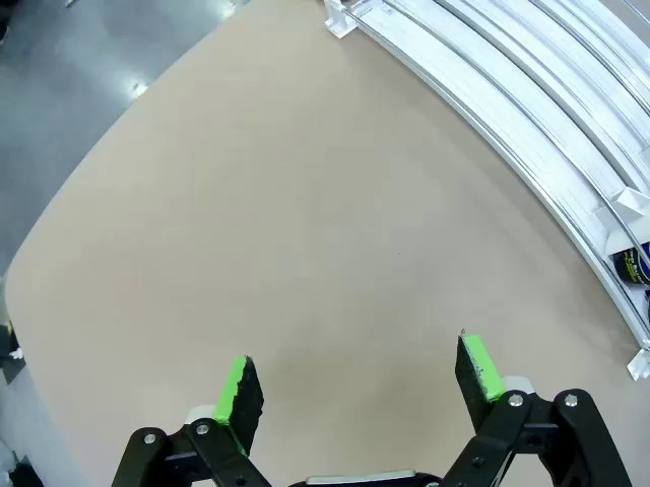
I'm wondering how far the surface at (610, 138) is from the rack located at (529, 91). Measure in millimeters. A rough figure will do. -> About 75 mm apart.
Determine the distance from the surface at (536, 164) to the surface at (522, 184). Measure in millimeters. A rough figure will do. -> Straight line: 18 mm.
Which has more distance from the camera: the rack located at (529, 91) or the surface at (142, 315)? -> I think the surface at (142, 315).
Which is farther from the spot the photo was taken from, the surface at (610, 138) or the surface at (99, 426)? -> The surface at (99, 426) is further.
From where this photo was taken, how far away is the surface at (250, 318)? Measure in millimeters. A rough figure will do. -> 260 mm.
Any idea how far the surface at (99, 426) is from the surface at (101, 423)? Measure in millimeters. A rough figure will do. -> Approximately 6 mm.
